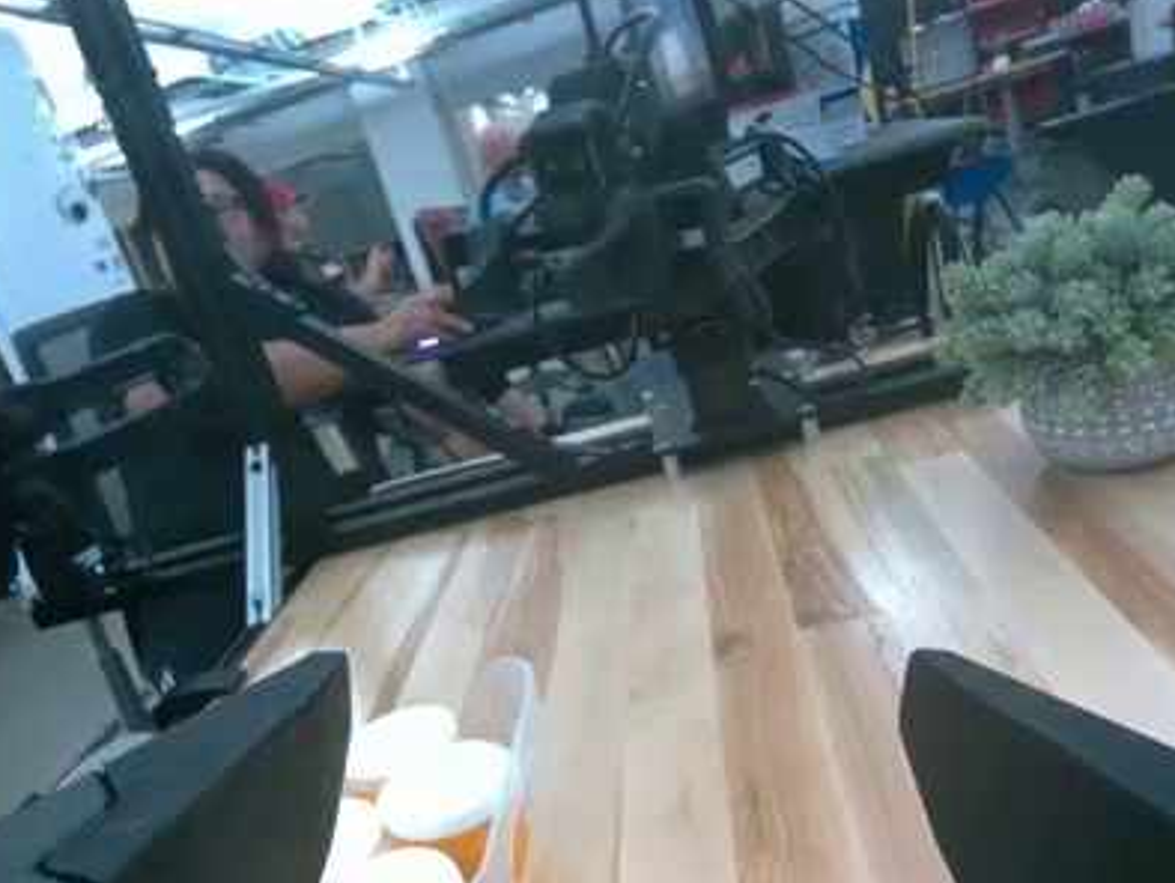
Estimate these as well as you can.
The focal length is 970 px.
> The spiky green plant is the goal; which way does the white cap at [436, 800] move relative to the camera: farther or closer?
farther
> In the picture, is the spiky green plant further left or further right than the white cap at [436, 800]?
right
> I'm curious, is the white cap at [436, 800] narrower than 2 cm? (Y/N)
N
